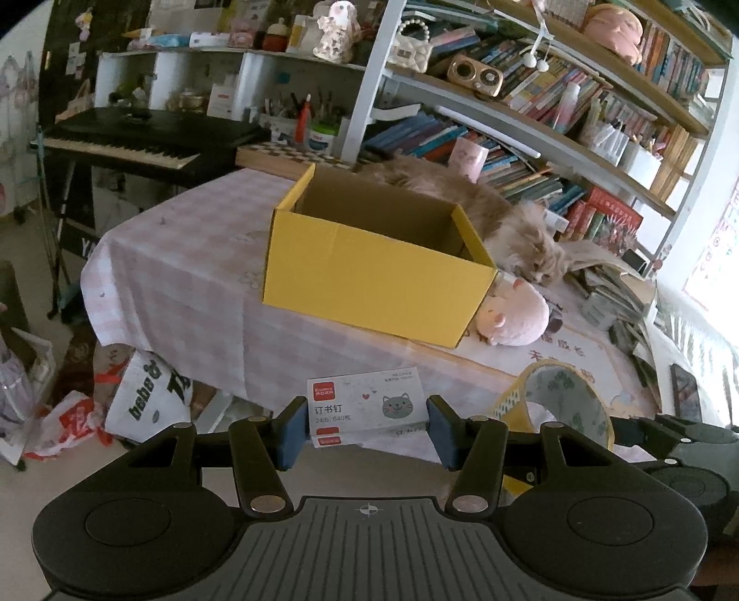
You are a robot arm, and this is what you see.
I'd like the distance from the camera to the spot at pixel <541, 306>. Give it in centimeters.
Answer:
The spot at pixel <541, 306> sits about 42.6 centimeters away.
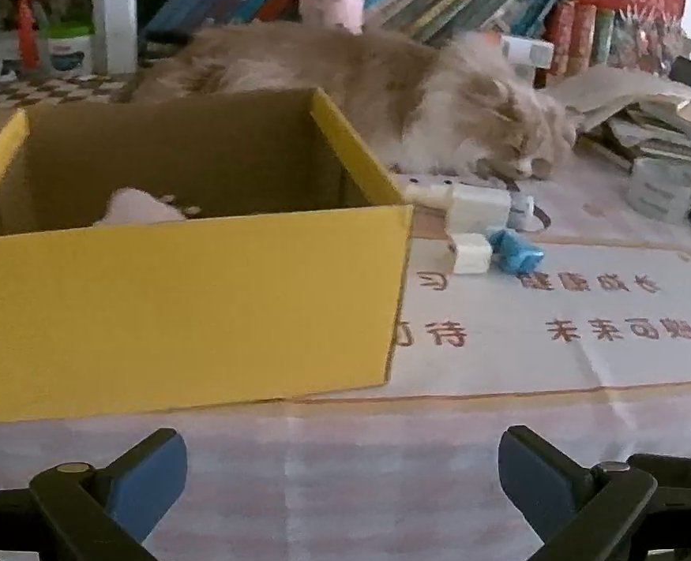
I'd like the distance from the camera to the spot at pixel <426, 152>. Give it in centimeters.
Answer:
The spot at pixel <426, 152> sits about 61.6 centimeters away.
